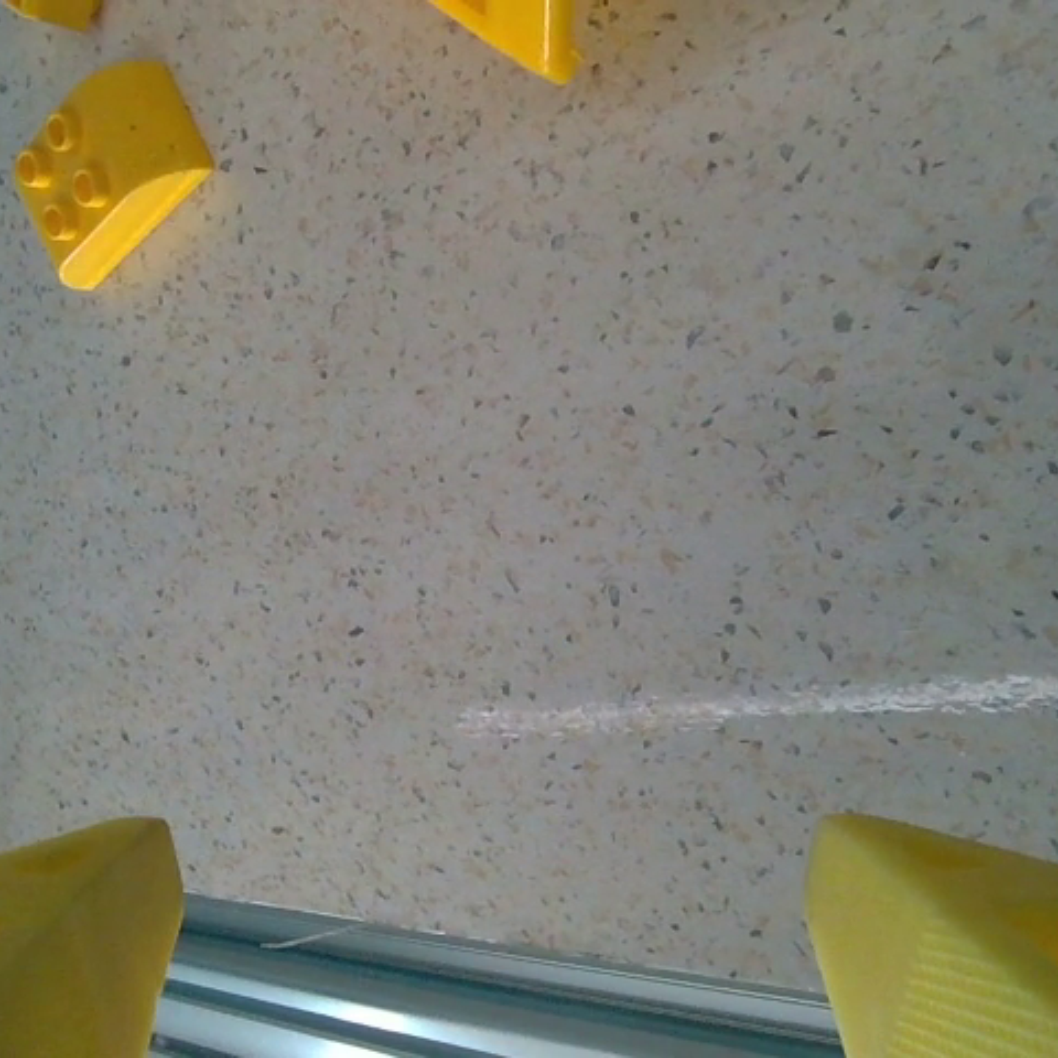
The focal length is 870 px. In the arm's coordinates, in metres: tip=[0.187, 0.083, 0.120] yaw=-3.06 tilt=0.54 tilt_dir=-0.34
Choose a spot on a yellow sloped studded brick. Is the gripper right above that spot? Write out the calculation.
Yellow sloped studded brick: at (111, 175)
Where the gripper would land: (734, 581)
Error right in the image ≈ -0.159 m
Error up in the image ≈ 0.094 m
Image right, in the arm's axes = (cos(yaw), sin(yaw)) = (cos(-3.06), sin(-3.06)) = (-0.997, -0.082)
Image up, in the arm's axes = (-sin(yaw), cos(yaw)) = (0.082, -0.997)
Move = error right · image right + error up · image up = -0.159 · (-0.997, -0.082) + 0.094 · (0.082, -0.997) = (0.166, -0.081) m
New position = tip + move = (0.187, 0.083) + (0.166, -0.081) = (0.353, 0.002) m
Distance to move = √(0.166² + (-0.081)²) = 0.185 m
Lined up (within 0.02 m)? 0.185 ≥ 0.02, so no
